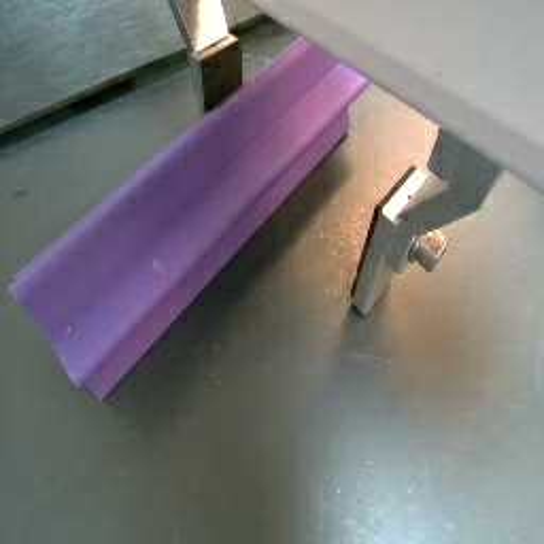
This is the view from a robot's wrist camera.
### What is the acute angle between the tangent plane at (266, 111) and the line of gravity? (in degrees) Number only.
16

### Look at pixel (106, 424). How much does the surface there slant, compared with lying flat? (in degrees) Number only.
0

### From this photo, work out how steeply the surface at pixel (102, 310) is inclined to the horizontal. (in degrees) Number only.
1

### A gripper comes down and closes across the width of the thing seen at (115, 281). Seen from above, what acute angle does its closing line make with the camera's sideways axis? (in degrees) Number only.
44

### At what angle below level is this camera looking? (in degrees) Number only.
54

